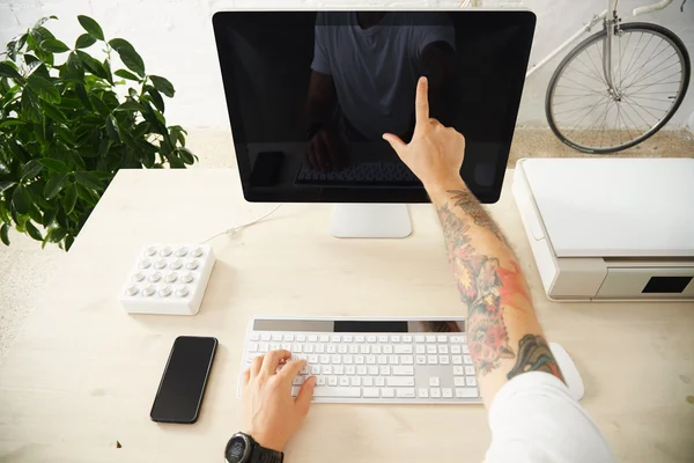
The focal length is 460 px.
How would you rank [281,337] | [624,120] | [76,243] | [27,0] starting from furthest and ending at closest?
[624,120] → [27,0] → [76,243] → [281,337]

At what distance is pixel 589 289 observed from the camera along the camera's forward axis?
0.87 m

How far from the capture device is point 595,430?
52 cm

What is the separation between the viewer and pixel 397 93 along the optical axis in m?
0.85

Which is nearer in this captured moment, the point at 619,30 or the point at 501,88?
the point at 501,88

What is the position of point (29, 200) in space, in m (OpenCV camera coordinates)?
(-0.81, -0.08, 1.18)

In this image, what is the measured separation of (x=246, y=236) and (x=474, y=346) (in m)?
0.57

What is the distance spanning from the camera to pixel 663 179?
3.18 ft

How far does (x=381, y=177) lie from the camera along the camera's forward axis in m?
0.96

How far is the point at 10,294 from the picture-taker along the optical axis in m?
1.83

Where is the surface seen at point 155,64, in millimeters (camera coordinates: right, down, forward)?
(-958, -836, 2326)

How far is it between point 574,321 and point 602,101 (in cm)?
203

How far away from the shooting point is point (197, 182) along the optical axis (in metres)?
1.18

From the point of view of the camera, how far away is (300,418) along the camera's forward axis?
0.73 m

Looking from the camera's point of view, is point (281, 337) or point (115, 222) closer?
point (281, 337)

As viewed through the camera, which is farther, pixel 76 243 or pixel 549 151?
pixel 549 151

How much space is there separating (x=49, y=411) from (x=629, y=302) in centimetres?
106

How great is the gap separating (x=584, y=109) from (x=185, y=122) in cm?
217

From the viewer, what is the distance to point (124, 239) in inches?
41.0

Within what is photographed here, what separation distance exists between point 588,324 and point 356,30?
0.67 m

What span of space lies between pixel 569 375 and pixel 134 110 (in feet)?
3.96

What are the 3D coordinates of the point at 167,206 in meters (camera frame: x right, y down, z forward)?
(-0.43, -0.06, 1.12)

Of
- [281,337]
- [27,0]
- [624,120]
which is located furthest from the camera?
[624,120]
